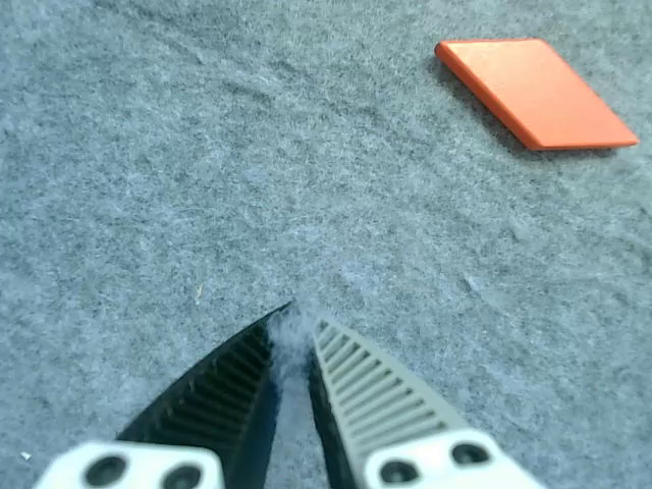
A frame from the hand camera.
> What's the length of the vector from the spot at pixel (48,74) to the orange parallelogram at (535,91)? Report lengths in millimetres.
161 millimetres
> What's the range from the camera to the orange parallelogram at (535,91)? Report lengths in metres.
0.150 metres
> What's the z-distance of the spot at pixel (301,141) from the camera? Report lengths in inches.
6.2 inches
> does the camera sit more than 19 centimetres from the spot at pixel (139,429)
No
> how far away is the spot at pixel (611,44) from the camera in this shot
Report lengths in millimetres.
161 millimetres
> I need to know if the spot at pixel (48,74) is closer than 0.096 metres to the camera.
No
